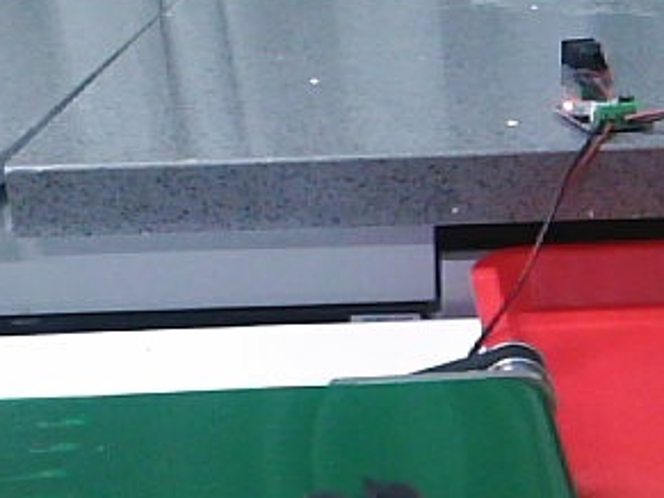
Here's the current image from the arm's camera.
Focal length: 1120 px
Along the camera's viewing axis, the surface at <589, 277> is 0.590 m out.
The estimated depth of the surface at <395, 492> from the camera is 0.110 m.
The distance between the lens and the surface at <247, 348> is 0.587 m.
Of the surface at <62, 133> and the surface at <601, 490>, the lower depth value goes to the surface at <601, 490>.
